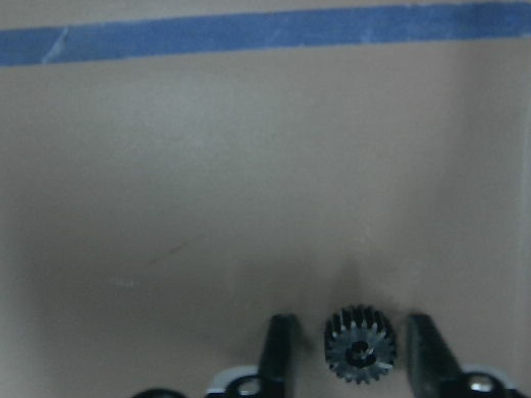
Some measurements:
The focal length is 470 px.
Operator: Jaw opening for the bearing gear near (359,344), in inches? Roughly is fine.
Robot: 1
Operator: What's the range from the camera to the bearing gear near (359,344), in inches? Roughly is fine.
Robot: 5
